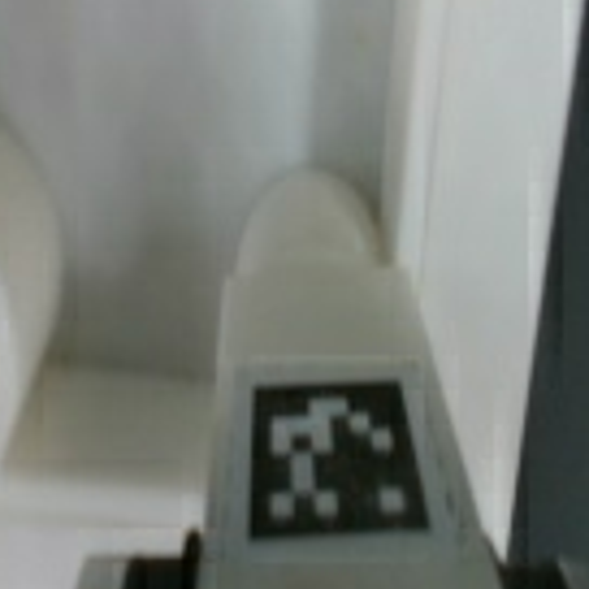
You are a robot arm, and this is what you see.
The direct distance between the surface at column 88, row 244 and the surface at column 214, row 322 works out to 1.1 in.
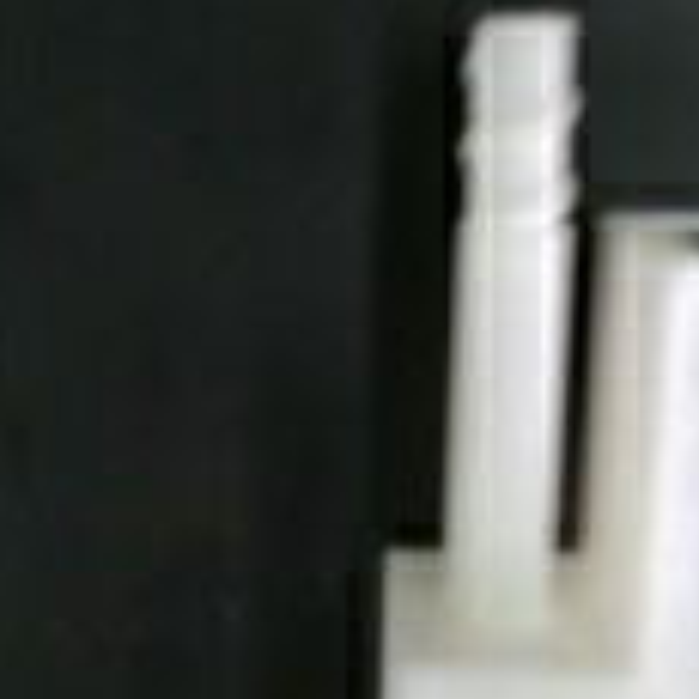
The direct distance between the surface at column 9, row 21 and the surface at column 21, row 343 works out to 1.0 in.
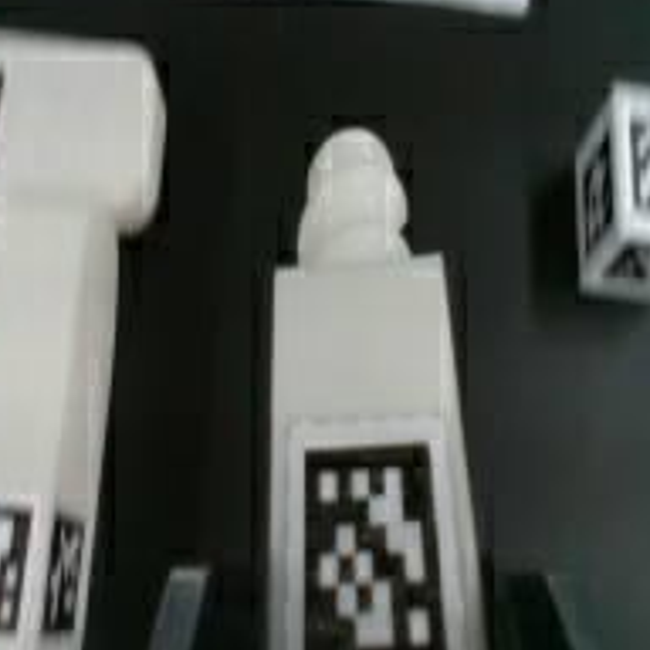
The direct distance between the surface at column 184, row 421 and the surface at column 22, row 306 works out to 2.1 in.
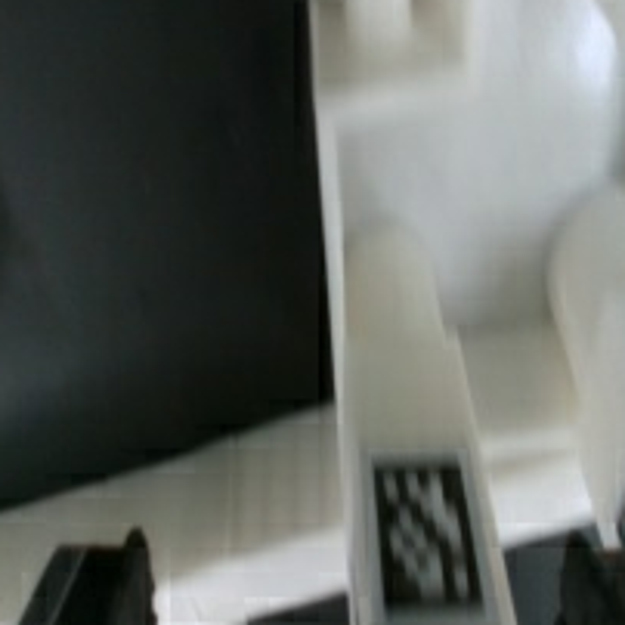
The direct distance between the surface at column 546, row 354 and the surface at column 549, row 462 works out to 0.9 in.
